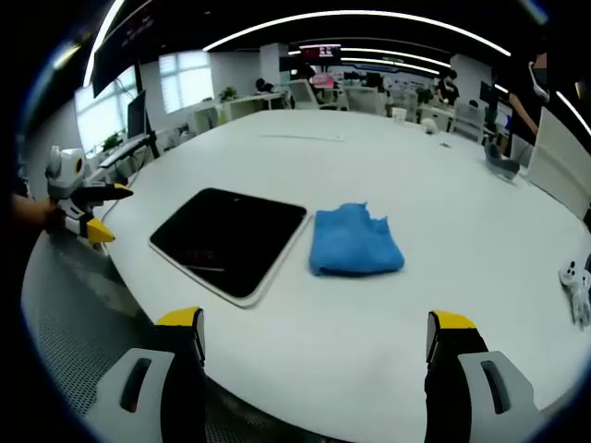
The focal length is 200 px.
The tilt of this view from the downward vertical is 49°.
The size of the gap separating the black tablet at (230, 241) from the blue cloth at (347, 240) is 1.7 cm.
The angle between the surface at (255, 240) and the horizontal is 1°.
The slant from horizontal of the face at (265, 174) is 0°.
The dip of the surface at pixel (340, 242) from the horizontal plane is 13°.
